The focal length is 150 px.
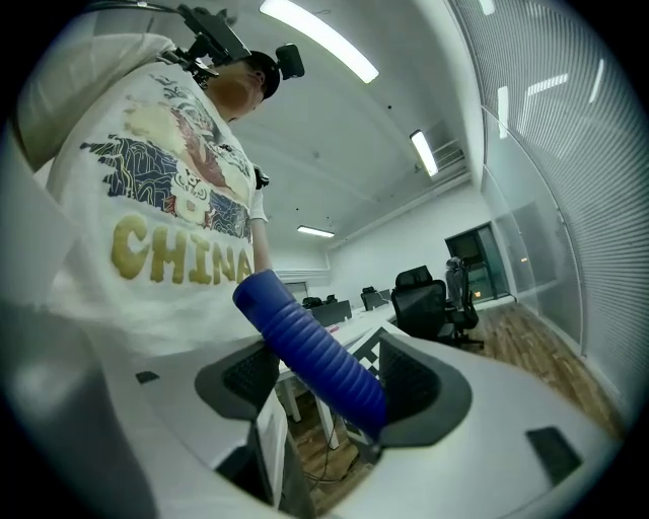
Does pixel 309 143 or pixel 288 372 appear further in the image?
pixel 309 143

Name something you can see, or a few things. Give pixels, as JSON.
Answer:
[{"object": "blue ribbed grip", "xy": [309, 350]}]

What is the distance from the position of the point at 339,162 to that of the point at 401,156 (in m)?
1.527

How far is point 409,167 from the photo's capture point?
11.001 feet

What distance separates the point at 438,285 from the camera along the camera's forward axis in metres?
1.191

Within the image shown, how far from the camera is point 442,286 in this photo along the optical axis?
3.802 feet

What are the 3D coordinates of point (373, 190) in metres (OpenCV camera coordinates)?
(1.304, -1.949, 4.036)

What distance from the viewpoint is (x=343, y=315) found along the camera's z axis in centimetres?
198.3

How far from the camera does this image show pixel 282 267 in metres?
5.058

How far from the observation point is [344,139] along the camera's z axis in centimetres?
252.9

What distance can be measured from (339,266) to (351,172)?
11.770 ft

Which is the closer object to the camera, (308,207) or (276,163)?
(276,163)

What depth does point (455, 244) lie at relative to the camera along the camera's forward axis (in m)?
3.371

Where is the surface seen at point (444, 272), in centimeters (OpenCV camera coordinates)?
(312.3, 36.6, 349.9)

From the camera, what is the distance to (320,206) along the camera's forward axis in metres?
4.275

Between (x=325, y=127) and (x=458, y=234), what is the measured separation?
3.987 m

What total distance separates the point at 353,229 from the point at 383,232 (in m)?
1.112

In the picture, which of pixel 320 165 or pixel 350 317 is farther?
pixel 320 165
